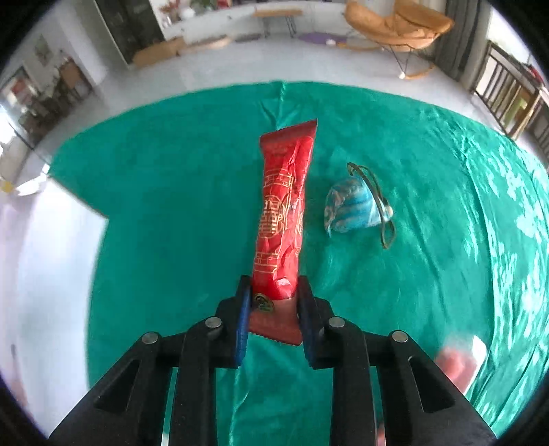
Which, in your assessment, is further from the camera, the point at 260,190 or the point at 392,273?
the point at 260,190

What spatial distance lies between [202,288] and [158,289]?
0.135 feet

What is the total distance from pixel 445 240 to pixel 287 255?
0.480ft

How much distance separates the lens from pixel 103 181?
208 mm

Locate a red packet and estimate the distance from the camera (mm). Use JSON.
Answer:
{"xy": [283, 213], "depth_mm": 101}

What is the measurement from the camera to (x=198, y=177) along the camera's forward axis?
18.5 cm

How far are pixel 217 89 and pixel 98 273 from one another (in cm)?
27.2

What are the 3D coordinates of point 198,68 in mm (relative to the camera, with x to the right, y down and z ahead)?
(-647, -1406, 1402)

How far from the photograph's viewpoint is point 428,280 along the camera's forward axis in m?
0.13

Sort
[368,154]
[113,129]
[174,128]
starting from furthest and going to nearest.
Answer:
[113,129] > [174,128] > [368,154]

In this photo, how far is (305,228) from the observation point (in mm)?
154

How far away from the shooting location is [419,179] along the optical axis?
0.16 m

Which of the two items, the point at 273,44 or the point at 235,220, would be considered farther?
the point at 273,44

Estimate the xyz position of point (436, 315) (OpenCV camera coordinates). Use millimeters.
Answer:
(126, 68, 115)

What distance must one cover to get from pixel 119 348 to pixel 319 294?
18.0cm

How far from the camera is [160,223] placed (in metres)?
0.17

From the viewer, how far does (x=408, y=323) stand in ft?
0.39

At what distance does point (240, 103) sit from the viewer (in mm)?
221
